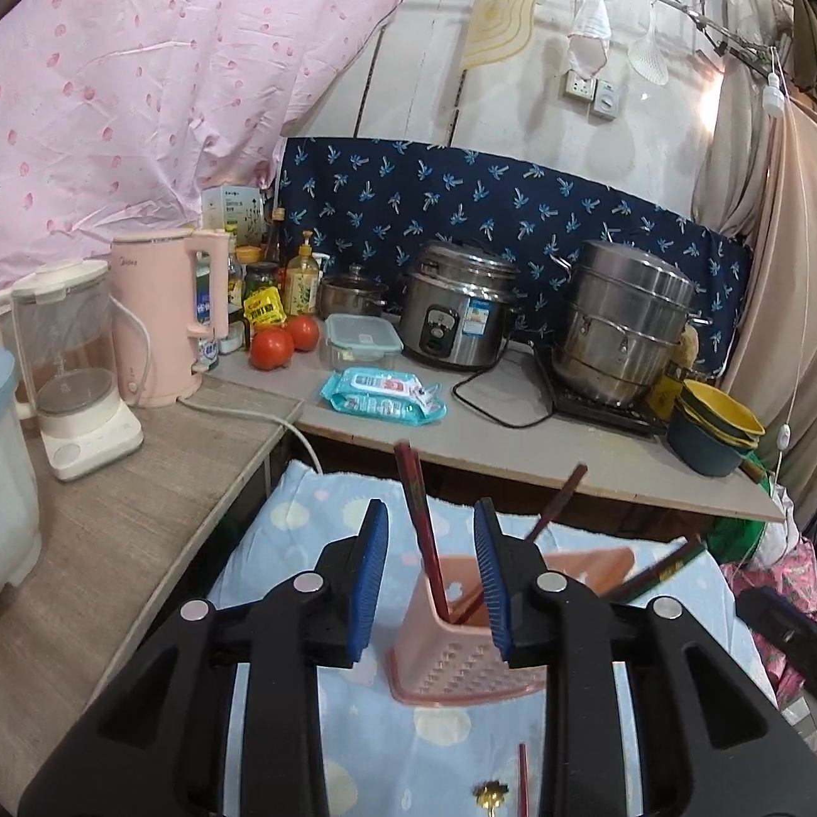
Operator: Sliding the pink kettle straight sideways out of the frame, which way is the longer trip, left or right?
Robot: right
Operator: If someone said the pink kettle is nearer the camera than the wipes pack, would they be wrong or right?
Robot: right
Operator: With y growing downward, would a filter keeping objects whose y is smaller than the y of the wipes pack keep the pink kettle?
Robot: yes
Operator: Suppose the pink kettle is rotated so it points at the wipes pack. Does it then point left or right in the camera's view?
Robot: right
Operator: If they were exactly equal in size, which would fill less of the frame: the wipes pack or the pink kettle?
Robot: the wipes pack
